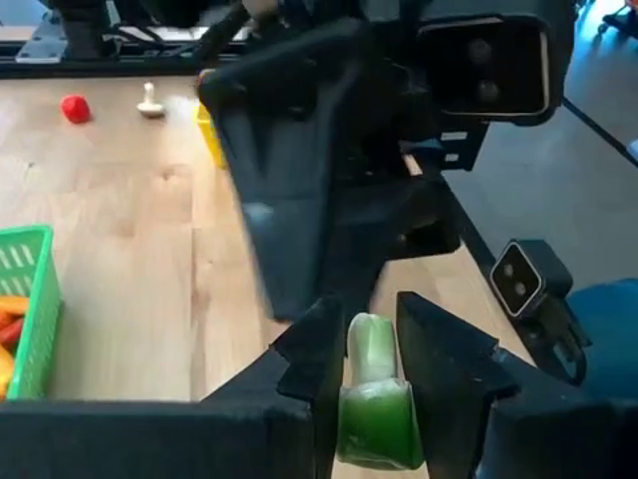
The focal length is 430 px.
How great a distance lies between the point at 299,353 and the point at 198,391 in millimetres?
221

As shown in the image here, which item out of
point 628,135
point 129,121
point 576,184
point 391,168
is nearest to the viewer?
point 391,168

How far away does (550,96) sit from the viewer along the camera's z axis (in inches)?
6.07

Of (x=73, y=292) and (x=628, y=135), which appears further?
(x=628, y=135)

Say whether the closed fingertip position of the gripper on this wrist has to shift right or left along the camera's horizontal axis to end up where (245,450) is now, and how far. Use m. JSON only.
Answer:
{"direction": "left", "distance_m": 0.019}

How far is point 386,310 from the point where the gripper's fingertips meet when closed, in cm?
21.6

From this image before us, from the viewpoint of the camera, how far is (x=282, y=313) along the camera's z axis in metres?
0.117

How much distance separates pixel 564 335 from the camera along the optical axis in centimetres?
28.0

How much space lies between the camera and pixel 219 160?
43.0 centimetres

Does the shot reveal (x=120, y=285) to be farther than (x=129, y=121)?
No

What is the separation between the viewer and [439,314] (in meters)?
0.090

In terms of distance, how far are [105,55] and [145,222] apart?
0.315 m

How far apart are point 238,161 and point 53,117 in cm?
45.6

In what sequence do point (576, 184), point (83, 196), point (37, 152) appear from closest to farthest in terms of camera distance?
point (83, 196) < point (37, 152) < point (576, 184)

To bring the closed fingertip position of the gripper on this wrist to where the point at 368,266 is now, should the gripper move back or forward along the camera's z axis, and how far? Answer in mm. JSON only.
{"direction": "forward", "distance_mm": 45}

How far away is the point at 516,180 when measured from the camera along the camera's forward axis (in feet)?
6.145

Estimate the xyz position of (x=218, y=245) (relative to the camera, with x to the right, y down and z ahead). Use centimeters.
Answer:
(-8.3, 0.5, 35.9)

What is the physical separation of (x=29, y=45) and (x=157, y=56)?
16.3 centimetres

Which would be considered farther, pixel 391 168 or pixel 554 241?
pixel 554 241

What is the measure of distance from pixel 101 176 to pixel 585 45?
3.814m

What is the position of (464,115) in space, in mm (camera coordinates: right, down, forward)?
(60, -51, 176)

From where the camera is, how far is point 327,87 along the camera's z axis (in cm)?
12.5

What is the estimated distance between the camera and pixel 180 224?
375 millimetres

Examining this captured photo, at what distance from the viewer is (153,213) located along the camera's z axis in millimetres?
383

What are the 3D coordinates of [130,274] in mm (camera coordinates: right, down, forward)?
(-143, 27, 332)

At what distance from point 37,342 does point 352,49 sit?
23.5 centimetres

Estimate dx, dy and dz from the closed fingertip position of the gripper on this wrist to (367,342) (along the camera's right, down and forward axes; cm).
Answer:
(-0.2, 0.4, -0.8)
